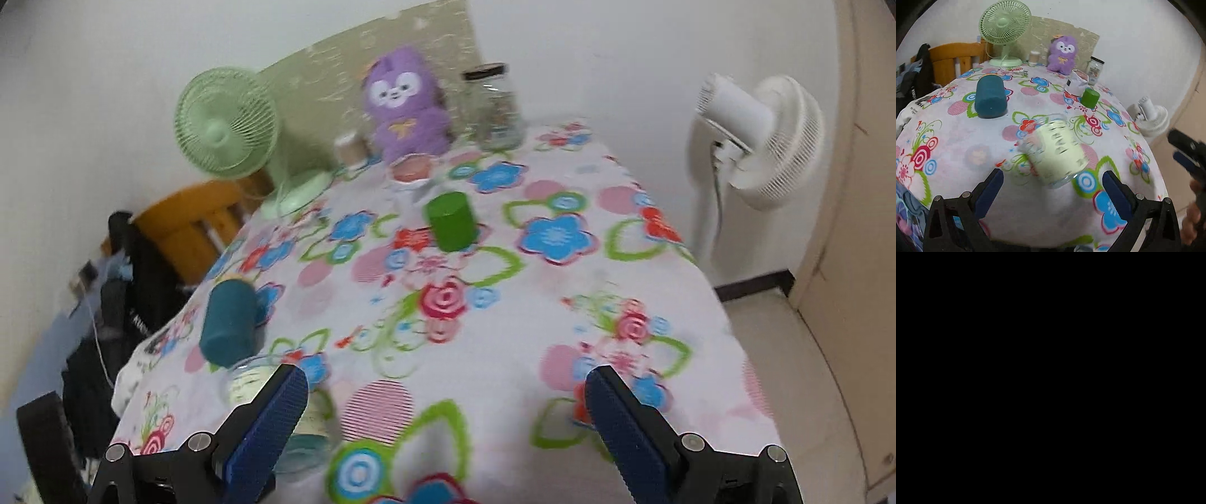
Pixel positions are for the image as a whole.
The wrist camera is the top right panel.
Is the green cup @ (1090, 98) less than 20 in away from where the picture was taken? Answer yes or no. Yes.
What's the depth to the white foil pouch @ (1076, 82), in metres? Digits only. 0.340
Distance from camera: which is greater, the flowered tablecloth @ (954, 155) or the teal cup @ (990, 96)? teal cup
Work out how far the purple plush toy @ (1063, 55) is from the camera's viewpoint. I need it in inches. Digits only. 18.5
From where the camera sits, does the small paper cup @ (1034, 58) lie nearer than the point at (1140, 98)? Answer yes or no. Yes.
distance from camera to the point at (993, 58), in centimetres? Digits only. 46.2
